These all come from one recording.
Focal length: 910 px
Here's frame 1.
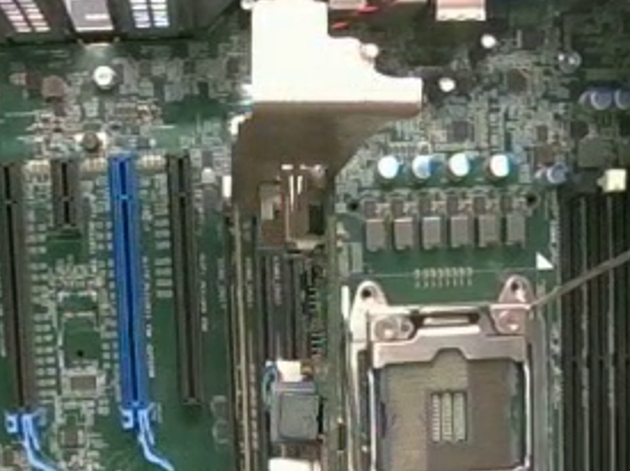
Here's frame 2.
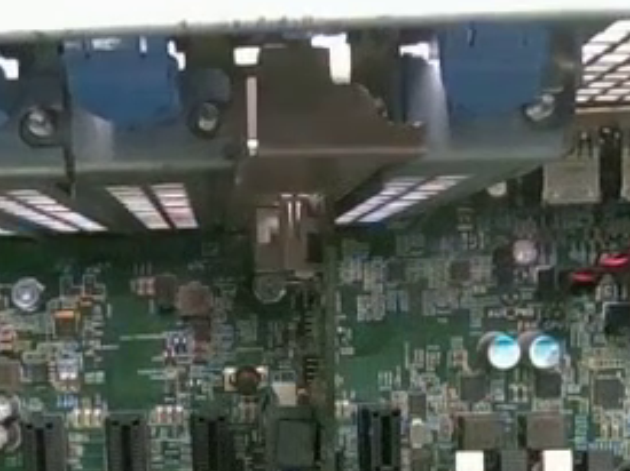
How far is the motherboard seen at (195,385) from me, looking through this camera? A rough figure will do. approx. 22 cm
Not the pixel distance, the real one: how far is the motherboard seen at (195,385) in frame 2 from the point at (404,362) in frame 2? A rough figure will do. approx. 5 cm
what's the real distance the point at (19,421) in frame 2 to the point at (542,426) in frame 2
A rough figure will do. approx. 13 cm
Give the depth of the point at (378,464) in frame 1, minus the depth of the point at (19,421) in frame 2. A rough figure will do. 12 cm
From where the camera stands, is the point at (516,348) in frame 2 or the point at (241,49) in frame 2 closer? the point at (241,49) in frame 2
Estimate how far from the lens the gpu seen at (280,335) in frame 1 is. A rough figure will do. approx. 33 cm
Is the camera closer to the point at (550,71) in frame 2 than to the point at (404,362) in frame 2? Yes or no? yes
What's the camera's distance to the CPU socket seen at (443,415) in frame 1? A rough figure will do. approx. 33 cm
